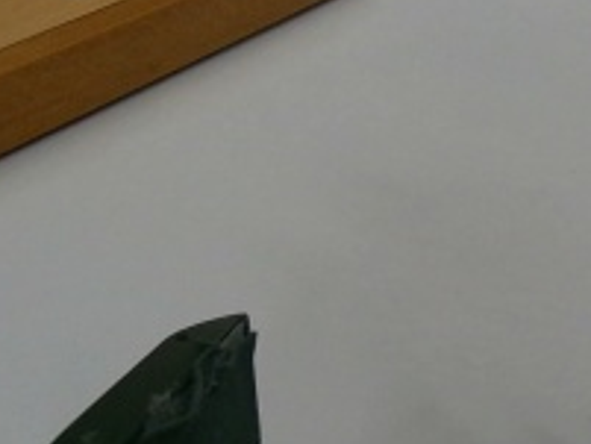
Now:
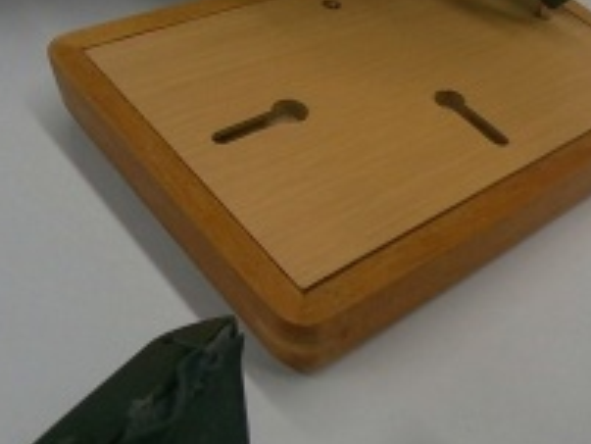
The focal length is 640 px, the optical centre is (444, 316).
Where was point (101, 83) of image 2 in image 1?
out of view
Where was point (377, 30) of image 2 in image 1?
out of view
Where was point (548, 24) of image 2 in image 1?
out of view
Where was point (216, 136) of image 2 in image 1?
out of view
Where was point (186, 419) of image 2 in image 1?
on the gripper
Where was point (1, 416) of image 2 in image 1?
out of view
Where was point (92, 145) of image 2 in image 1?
out of view
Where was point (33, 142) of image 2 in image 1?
out of view
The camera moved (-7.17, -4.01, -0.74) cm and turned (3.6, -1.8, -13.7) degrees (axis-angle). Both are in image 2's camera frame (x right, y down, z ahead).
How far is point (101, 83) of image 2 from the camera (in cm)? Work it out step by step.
Same point in image 1: out of view, so can't triangulate
Estimated depth ≈ 17.0 cm
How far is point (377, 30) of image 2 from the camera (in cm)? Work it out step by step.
Same point in image 1: out of view, so can't triangulate
Estimated depth ≈ 20.4 cm
